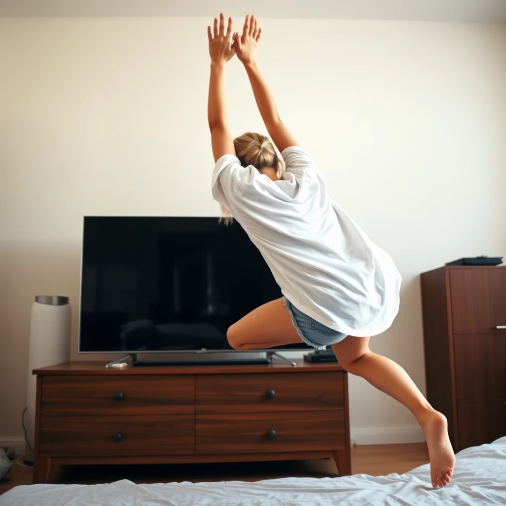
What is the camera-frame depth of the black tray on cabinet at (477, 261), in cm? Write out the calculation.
Edges: (446, 263), (502, 262)
Physical size parallel to the image plane ~ 35.0 cm
Size in the image = sqrt((502 - 446)**2 + (263 - 262)**2) = 56 px
Focal length ~ 500 px
Distance = focal length * physical size / size in the image = 500 * 35.0 / 56 = 312.5 cm
